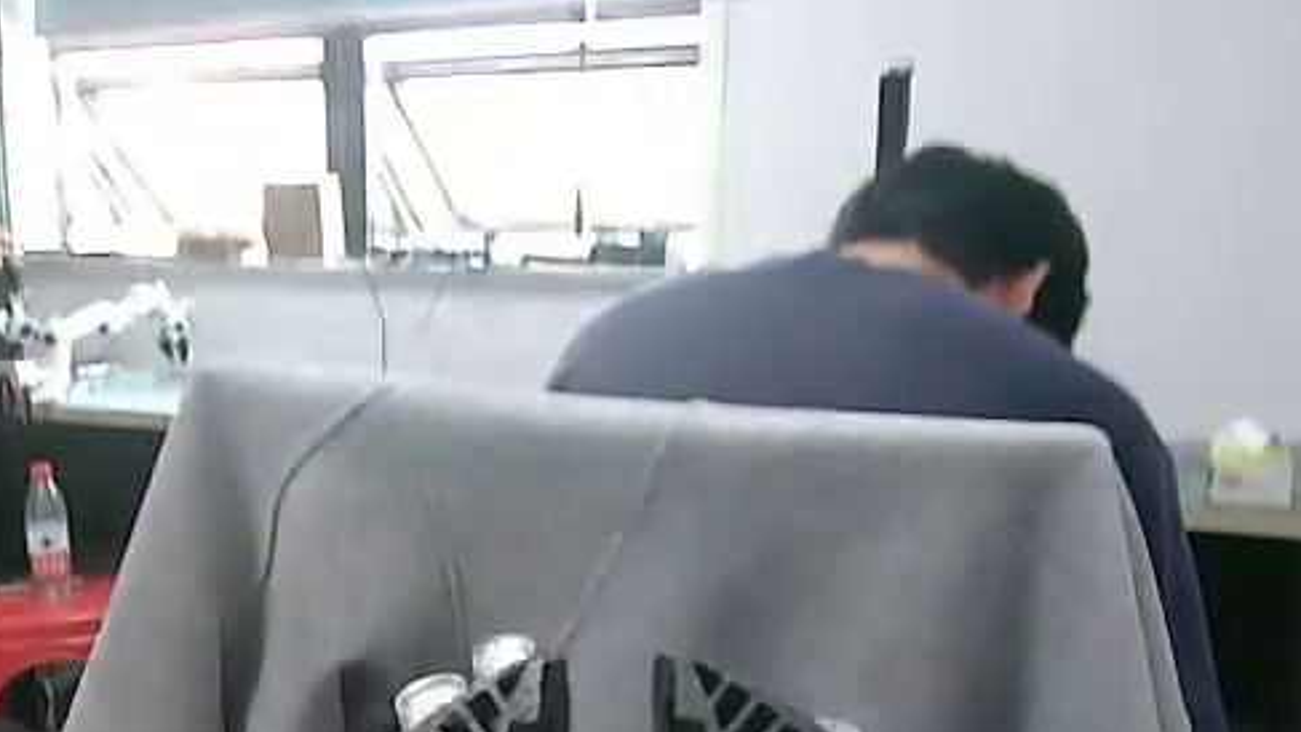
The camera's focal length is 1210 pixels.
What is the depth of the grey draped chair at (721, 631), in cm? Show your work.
Actual size: about 49.4 cm
Edge pixels: (138, 535), (1184, 709)
Size in pixels = sqrt((1184 - 138)^2 + (709 - 535)^2) = 1060 px
Distance from the camera = focal length * actual size / size in pixels = 1210 * 49.4 / 1060 = 56.4 cm
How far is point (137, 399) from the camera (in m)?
1.914
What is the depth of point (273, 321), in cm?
264.2
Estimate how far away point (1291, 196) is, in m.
1.612
